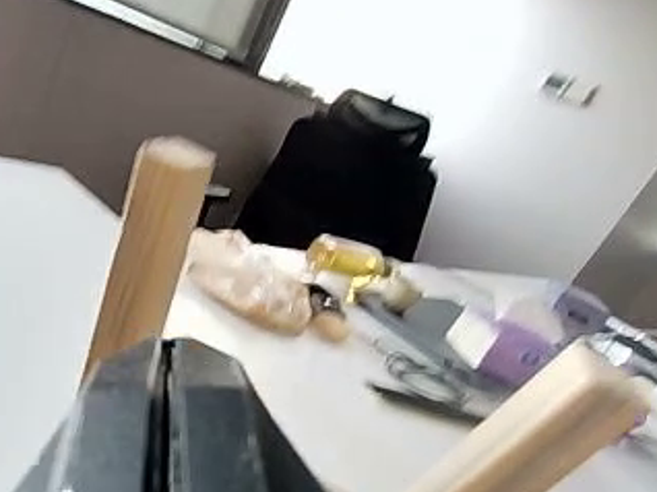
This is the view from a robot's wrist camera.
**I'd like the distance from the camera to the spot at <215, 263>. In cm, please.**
roughly 73.6 centimeters

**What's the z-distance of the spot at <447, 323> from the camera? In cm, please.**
roughly 98.4 centimeters

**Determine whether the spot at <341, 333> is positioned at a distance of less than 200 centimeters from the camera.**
yes

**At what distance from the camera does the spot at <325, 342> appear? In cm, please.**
roughly 73.3 centimeters

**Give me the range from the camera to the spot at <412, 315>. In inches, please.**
roughly 37.6 inches

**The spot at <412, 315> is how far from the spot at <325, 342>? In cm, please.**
roughly 25.5 centimeters

